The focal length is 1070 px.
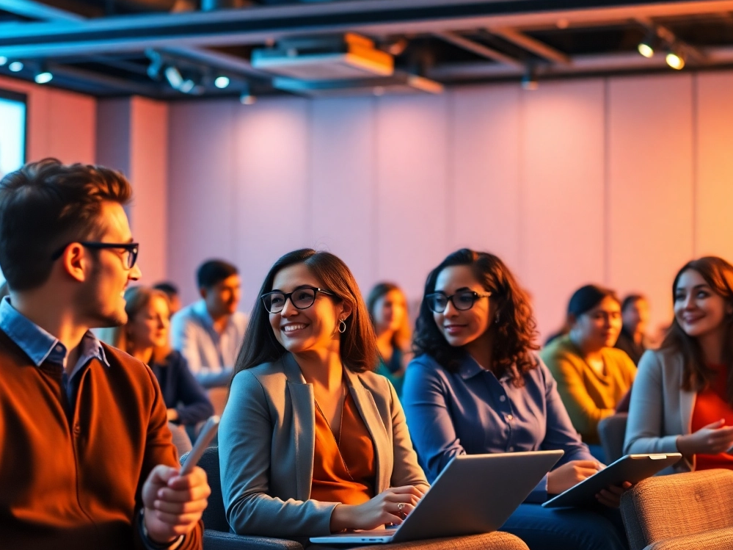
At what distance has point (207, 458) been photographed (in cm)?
287

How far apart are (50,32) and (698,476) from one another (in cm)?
641

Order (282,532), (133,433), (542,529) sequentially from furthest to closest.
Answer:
1. (542,529)
2. (282,532)
3. (133,433)

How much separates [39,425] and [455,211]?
8493 mm

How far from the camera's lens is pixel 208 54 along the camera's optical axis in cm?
860

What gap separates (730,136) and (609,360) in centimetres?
459

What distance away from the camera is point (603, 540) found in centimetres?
315

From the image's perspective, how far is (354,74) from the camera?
8345mm

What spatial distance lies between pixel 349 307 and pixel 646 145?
23.2 feet

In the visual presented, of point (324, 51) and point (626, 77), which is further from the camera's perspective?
point (626, 77)

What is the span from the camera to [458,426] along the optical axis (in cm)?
352

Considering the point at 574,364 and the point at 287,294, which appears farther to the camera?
the point at 574,364

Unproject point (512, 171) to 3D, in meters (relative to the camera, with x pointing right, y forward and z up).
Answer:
(1.35, 9.86, 0.96)

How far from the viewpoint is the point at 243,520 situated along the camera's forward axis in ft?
8.66

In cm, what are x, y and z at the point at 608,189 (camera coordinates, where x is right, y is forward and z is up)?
(217, 958, 77)

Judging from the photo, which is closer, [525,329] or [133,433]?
[133,433]

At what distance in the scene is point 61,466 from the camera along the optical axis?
176 cm

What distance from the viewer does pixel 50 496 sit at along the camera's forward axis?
5.74ft

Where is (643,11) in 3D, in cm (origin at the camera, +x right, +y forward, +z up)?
(169, 652, 161)

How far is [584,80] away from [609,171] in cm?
85

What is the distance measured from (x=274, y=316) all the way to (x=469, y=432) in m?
0.96

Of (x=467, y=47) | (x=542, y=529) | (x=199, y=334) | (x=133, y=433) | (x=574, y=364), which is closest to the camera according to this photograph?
(x=133, y=433)

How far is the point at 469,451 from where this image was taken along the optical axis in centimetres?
352
